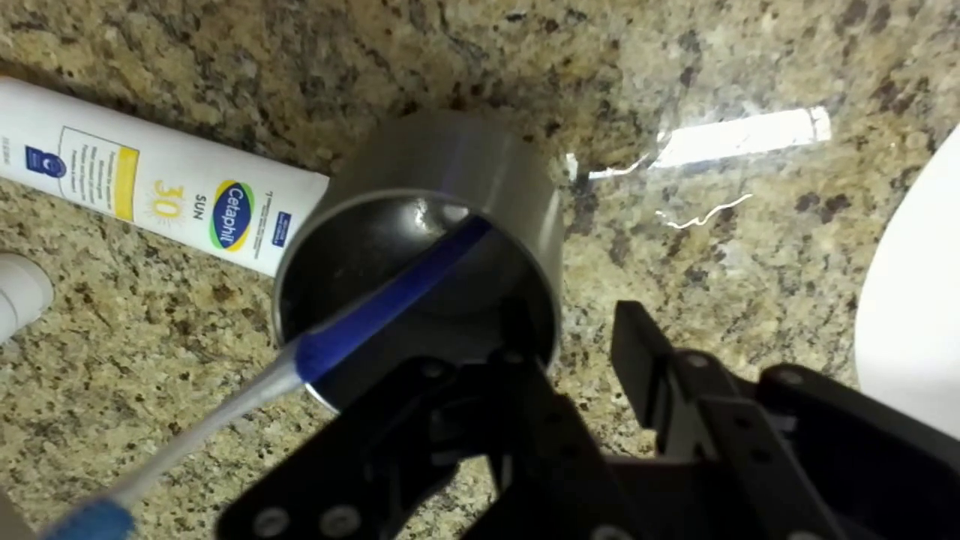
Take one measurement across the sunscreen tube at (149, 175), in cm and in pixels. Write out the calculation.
True size ≈ 4.7 cm
Edges: (135, 224), (165, 127)
Apparent size = √((165 - 135)² + (224 - 127)²) = 102 px
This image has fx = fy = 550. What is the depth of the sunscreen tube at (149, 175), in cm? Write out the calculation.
Depth = focal length × true size / apparent size = 550 × 4.7 / 102 = 25.3 cm
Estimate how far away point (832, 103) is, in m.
0.213
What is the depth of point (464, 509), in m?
0.338
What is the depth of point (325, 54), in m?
0.225
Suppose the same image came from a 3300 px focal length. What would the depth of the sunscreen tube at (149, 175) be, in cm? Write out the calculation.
Depth = focal length × true size / apparent size = 3300 × 4.7 / 102 = 152.1 cm
